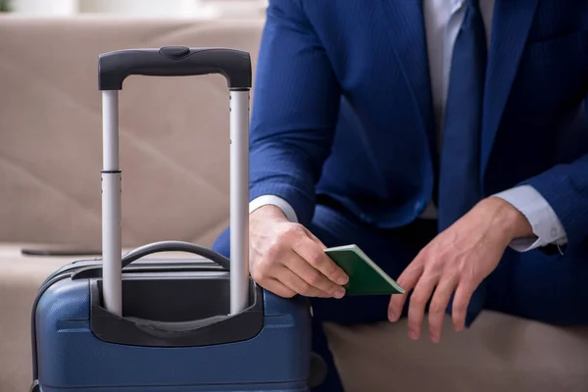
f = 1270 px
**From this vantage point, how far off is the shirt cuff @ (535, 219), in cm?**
158.0 centimetres.

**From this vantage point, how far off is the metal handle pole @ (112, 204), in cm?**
134.4 centimetres.

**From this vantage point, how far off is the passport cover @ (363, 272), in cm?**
134.9 centimetres.

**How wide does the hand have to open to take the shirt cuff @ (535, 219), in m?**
0.069 metres.

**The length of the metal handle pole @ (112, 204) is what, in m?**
0.236 metres.

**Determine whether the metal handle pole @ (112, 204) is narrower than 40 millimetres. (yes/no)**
Yes.

